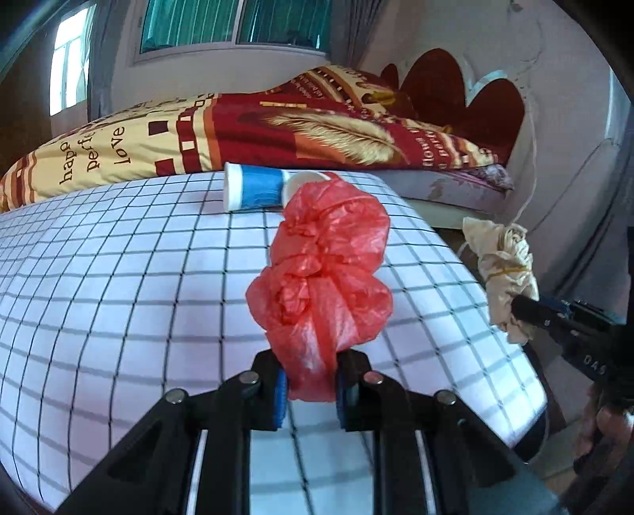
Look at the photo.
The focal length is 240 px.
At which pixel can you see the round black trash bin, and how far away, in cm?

round black trash bin not visible

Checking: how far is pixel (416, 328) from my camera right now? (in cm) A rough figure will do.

21 cm

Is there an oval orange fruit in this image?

nope

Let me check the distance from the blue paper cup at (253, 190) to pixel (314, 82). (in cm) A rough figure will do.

139 cm

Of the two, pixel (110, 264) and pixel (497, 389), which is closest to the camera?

pixel (497, 389)

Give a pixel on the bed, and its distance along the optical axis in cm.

(237, 131), 42 cm

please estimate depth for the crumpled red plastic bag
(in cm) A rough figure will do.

10 cm

